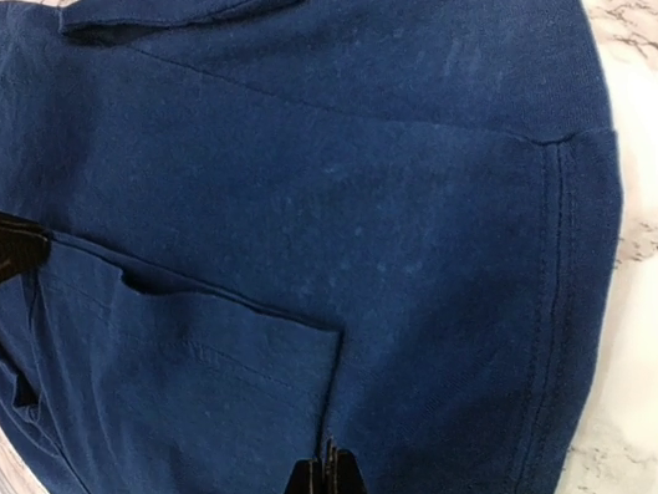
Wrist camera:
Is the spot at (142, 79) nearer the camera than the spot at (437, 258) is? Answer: no
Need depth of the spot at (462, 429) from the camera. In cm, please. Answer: 10.8
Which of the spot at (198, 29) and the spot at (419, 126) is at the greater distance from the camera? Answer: spot at (198, 29)
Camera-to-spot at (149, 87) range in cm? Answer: 14.5
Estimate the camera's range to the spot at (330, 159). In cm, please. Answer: 11.8
